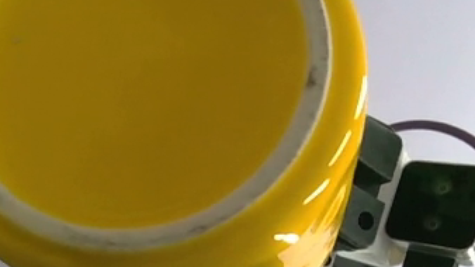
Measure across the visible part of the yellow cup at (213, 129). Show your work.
Physical size ≈ 7.2 cm
Edge pixels: (9, 264), (360, 33)
Size in pixels = √((360 − 9)² + (264 − 33)²) = 420 px
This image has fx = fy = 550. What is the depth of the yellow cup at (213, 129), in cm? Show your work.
Distance from the camera = focal length × physical size ÷ size in pixels = 550 × 7.2 ÷ 420 = 9.4 cm
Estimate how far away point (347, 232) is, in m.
0.220
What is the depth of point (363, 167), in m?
0.232
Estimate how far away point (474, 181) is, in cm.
24.2
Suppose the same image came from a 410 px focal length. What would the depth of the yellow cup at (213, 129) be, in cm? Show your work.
Distance from the camera = focal length × physical size ÷ size in pixels = 410 × 7.2 ÷ 420 = 7.0 cm
